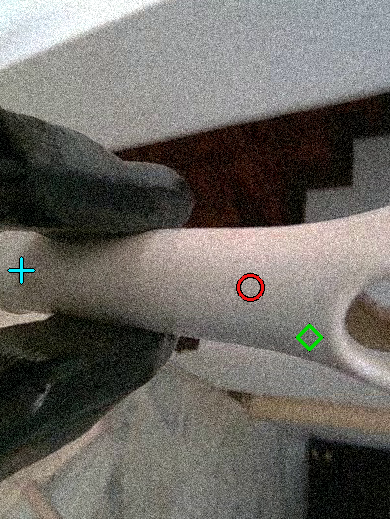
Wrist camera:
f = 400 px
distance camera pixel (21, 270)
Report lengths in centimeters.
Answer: About 8.9 centimetres
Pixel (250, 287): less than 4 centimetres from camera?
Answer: No
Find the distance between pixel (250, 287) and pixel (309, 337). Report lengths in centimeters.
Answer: About 1.1 centimetres
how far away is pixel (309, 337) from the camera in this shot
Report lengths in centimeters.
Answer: About 6.1 centimetres
